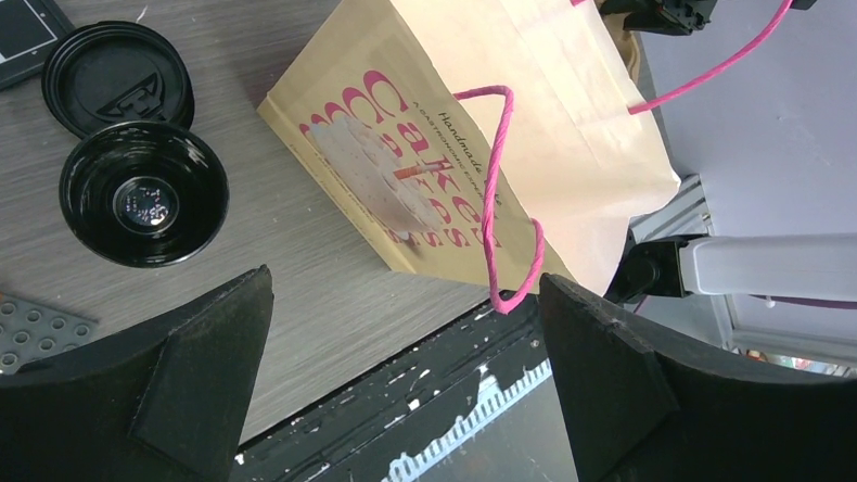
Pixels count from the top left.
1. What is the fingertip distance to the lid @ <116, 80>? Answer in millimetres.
Measured at the fingertips, my distance to the lid @ <116, 80> is 313 mm.
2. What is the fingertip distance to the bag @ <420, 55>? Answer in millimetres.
Measured at the fingertips, my distance to the bag @ <420, 55> is 115 mm.
